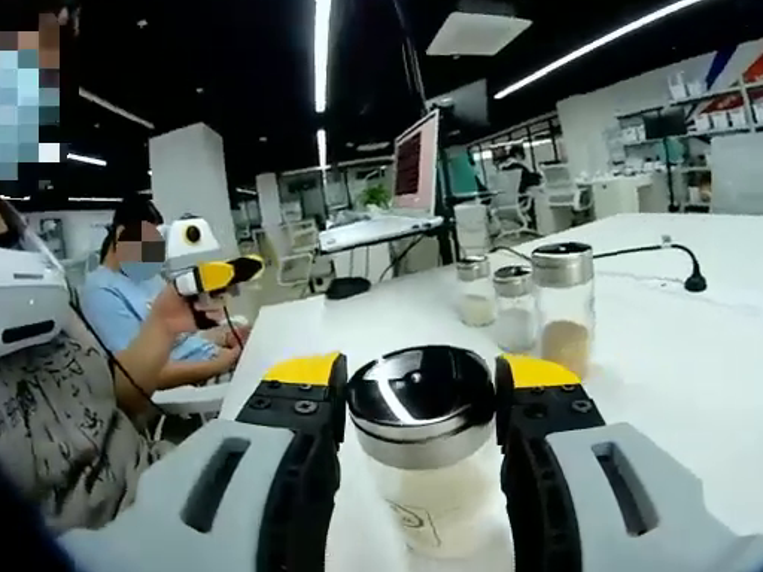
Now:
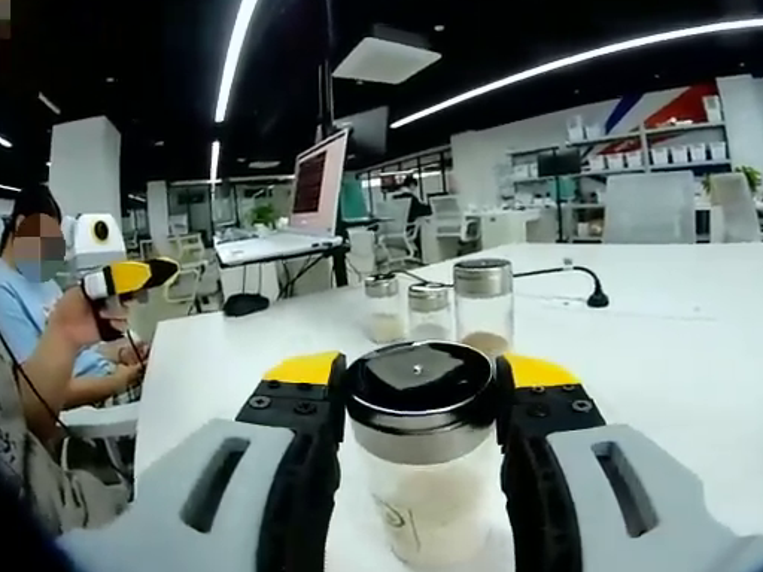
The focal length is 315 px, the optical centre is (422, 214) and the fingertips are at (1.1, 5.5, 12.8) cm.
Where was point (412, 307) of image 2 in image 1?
[498, 292]
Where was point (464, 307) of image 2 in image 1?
[543, 296]
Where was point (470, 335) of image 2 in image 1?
[551, 324]
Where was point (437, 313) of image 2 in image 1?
[523, 298]
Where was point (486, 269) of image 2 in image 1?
[566, 255]
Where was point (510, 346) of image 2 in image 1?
[590, 336]
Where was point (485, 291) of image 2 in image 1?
[562, 280]
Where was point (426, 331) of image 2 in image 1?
[514, 315]
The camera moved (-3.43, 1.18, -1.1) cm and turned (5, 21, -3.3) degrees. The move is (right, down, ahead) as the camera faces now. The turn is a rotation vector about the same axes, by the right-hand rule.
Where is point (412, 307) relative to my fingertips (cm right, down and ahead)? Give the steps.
Match in image 1: (498, 292)
Lens distortion: too large to triangulate
Depth by eye ≈ 33.8 cm
Right of the camera ≈ -1.2 cm
Down from the camera ≈ 10.3 cm
Offset = (right, down, depth) − fingertips = (-1.2, 10.3, 33.8) − (1.1, 5.5, 12.8) = (-2.3, 4.8, 21.0) cm
Would closing now pinch that exact spot? no
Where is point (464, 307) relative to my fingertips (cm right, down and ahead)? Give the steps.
Match in image 1: (543, 296)
Lens distortion: too large to triangulate
Depth by eye ≈ 27.3 cm
Right of the camera ≈ 3.7 cm
Down from the camera ≈ 8.4 cm
Offset = (right, down, depth) − fingertips = (3.7, 8.4, 27.3) − (1.1, 5.5, 12.8) = (2.6, 2.9, 14.5) cm
Would closing now pinch that exact spot? no
